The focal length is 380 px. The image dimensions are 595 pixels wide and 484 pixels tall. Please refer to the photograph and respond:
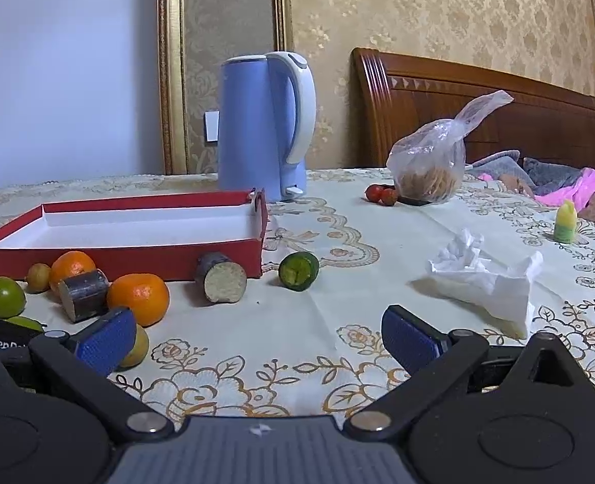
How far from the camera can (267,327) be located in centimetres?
25.5

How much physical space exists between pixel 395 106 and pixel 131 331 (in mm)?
1226

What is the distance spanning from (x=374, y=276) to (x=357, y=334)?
0.093m

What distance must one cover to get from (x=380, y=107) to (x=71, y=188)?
0.935 m

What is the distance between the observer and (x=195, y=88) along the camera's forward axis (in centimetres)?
101.9

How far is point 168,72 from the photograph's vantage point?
0.961m

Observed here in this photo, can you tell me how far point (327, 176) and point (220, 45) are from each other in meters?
0.572

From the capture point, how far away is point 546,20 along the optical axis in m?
1.453

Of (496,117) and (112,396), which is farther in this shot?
(496,117)

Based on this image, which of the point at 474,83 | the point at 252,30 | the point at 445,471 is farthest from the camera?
the point at 474,83

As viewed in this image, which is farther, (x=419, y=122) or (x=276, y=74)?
(x=419, y=122)

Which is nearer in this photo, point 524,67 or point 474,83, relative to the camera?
point 474,83

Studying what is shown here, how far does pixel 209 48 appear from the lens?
99.7 centimetres

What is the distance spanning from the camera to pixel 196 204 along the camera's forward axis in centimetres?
48.5

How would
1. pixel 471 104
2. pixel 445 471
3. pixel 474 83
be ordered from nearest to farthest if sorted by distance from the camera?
pixel 445 471
pixel 471 104
pixel 474 83

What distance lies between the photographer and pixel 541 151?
148.4 centimetres

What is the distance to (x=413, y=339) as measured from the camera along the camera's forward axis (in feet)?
0.365

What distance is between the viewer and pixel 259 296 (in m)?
0.298

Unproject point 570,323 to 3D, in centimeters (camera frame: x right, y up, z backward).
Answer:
(20.9, -6.5, -23.2)

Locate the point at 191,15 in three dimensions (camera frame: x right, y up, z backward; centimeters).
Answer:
(-30.0, 66.6, -95.0)

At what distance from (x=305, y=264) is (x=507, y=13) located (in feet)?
5.911

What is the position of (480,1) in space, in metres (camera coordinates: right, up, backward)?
(0.841, 1.027, -1.294)

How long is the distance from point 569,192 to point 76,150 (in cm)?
169.5
